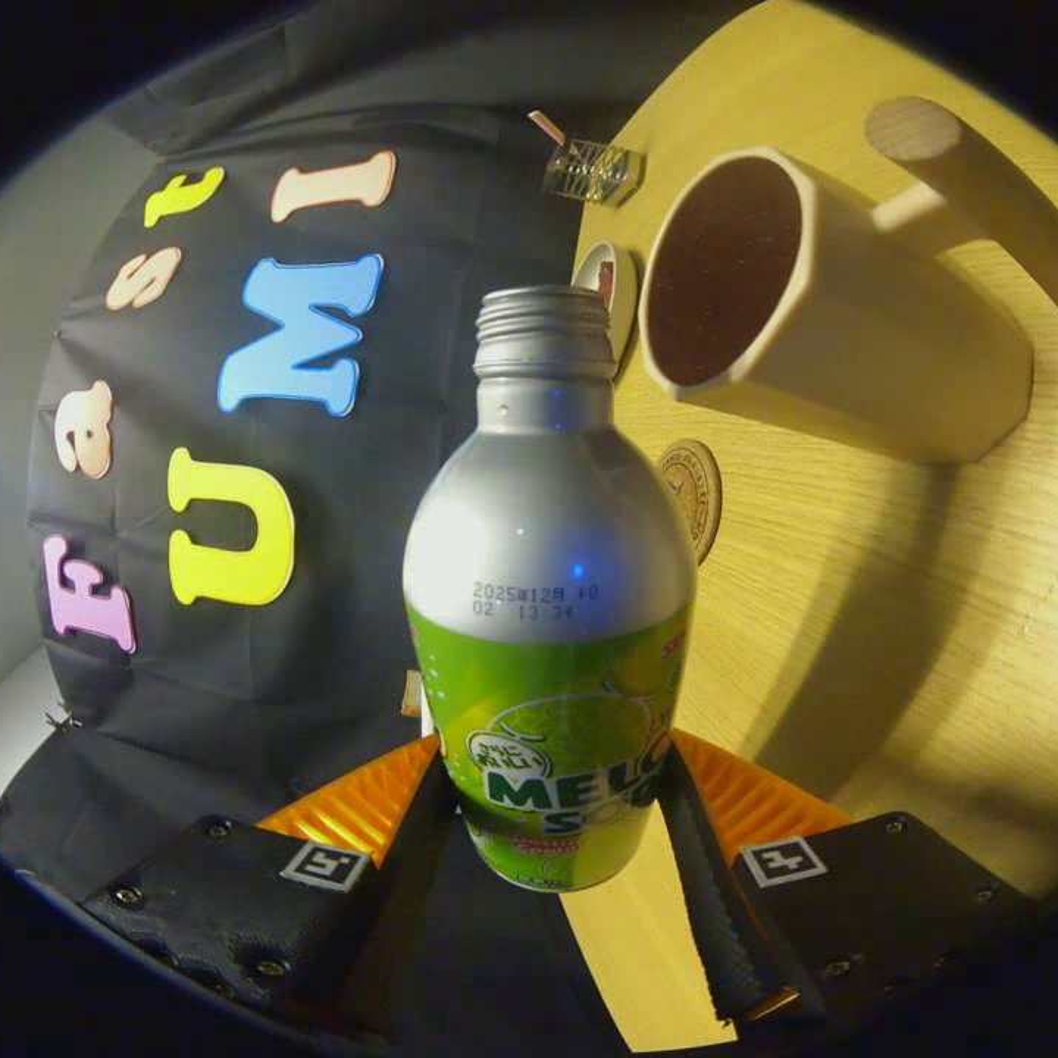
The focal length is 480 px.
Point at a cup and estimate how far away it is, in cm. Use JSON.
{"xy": [820, 332], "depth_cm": 9.0}
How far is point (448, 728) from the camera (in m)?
0.10
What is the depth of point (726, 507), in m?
0.28
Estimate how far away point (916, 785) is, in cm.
13.3
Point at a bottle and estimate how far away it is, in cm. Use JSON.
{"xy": [547, 575], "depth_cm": 8.1}
